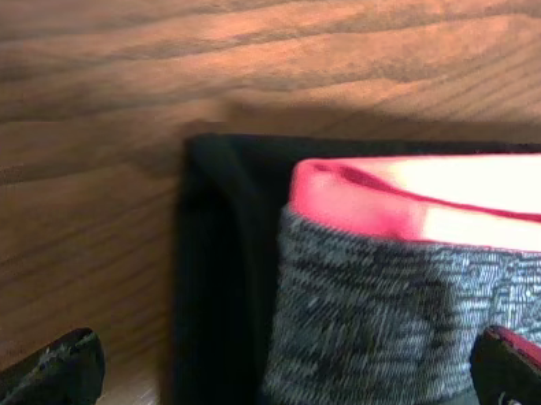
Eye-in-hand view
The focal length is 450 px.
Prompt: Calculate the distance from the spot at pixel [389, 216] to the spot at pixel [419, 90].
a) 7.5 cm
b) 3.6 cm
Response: a

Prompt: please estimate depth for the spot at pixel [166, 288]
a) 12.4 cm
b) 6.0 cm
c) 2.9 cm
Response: a

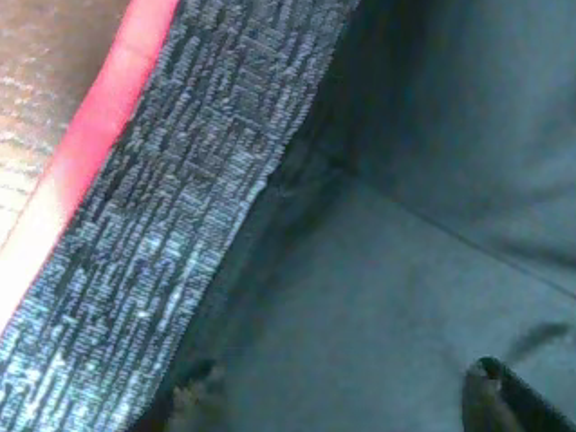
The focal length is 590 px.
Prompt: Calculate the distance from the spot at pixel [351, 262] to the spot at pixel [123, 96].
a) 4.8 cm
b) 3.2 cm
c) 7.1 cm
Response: c

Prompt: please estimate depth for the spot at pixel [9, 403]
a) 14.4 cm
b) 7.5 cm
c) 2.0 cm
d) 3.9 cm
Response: a

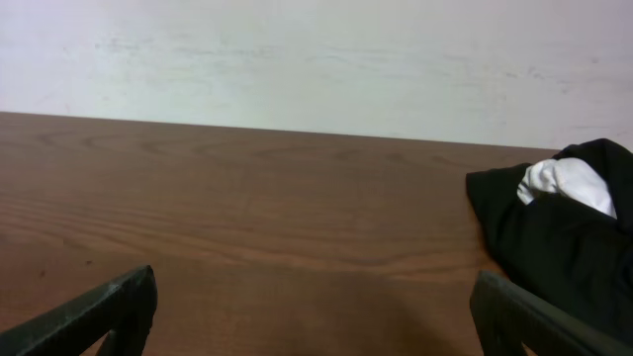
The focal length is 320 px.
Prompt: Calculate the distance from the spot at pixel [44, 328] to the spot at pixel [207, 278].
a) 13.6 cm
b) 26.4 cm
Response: b

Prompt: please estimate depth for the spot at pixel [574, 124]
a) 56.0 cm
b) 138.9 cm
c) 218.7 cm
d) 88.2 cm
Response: a

